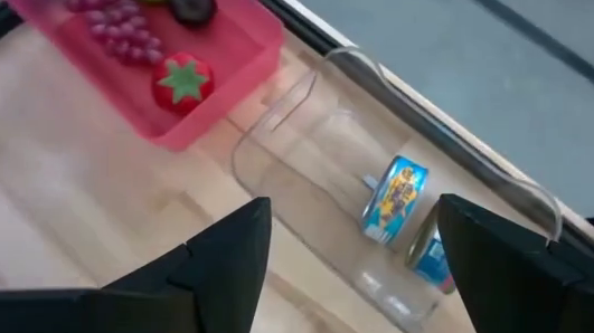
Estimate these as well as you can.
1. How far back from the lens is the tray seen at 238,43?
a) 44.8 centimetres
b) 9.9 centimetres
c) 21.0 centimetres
a) 44.8 centimetres
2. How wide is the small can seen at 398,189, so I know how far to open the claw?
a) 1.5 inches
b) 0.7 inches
a) 1.5 inches
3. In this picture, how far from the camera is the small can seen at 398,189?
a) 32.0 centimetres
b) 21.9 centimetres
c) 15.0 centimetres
a) 32.0 centimetres
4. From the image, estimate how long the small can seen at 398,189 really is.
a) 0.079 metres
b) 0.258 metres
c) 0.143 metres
a) 0.079 metres
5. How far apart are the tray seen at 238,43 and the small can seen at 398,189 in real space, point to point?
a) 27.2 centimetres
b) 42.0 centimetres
a) 27.2 centimetres
